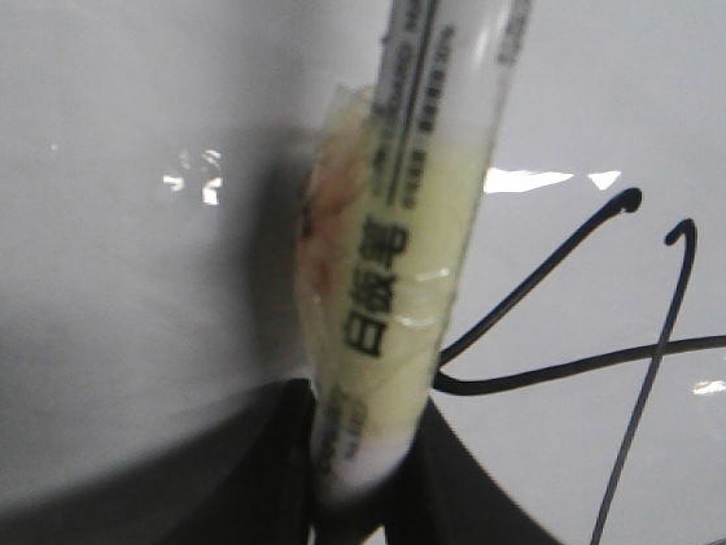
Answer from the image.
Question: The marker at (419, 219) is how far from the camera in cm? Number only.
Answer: 8.0

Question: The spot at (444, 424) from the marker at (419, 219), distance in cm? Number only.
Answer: 3.5

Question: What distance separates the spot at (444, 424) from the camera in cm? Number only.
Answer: 9.8

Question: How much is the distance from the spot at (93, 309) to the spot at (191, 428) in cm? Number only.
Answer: 2.8

